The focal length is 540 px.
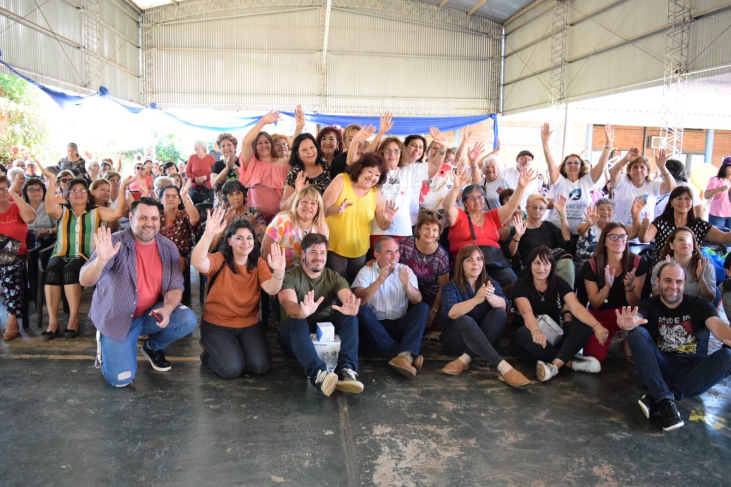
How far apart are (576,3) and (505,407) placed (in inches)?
484

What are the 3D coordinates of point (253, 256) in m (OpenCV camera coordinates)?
(-0.73, 0.09, 3.53)

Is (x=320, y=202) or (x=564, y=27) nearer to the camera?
(x=320, y=202)

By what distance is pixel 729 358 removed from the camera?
292 centimetres

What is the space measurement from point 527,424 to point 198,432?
66.4 inches

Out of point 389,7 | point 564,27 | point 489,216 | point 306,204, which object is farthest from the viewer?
point 389,7

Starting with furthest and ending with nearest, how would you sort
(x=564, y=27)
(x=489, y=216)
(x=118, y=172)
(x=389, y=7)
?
1. (x=389, y=7)
2. (x=564, y=27)
3. (x=118, y=172)
4. (x=489, y=216)

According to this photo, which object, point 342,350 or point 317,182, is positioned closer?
point 342,350

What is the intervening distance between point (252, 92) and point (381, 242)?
12.8 meters

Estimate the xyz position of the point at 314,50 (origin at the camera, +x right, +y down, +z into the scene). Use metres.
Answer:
(-1.44, -5.43, 15.34)

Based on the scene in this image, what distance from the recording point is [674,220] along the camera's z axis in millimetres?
4270

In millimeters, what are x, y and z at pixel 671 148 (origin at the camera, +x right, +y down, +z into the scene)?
(5963, -1858, 10621)

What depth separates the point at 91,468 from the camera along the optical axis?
2.33 metres

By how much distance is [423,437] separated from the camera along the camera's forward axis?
8.84 ft

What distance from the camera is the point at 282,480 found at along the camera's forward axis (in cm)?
229

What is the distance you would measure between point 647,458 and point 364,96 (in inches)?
560

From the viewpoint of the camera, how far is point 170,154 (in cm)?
1891

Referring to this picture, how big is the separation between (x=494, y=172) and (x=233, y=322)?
3146 mm

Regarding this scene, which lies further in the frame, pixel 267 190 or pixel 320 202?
pixel 267 190

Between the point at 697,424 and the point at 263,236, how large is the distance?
3.06 m

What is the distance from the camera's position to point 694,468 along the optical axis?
8.04 ft

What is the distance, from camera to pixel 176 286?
3.39 metres

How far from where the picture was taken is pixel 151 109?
13.1m
